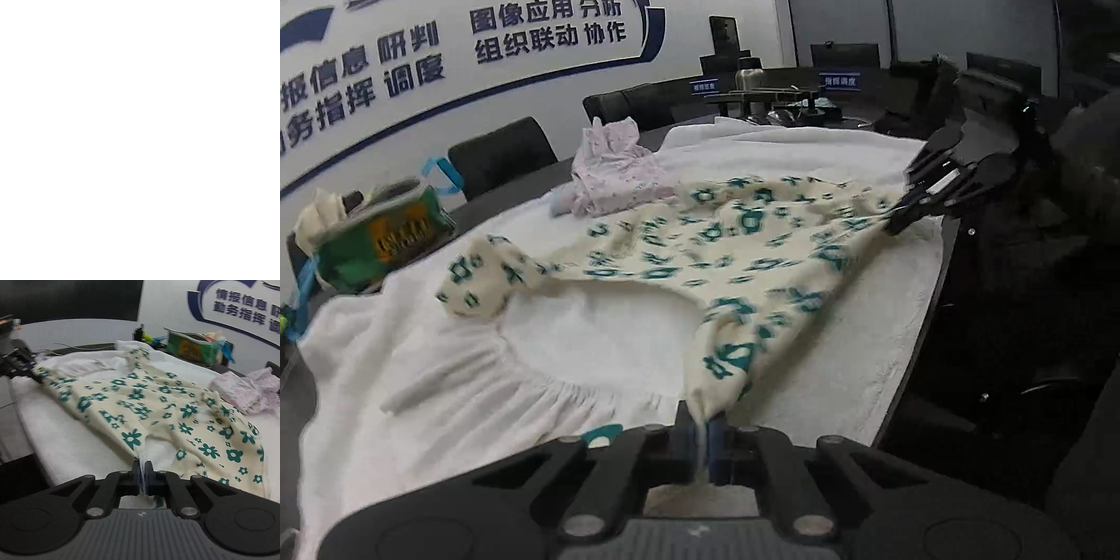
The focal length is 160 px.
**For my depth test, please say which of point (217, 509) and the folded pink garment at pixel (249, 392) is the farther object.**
The more distant is the folded pink garment at pixel (249, 392).

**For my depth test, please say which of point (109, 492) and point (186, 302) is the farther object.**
The more distant is point (186, 302).

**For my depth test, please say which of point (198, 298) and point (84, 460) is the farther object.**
The more distant is point (198, 298).

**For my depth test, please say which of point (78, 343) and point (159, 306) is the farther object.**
The more distant is point (159, 306).

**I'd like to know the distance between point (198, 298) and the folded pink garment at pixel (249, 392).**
Roughly 276.0 cm in a straight line.

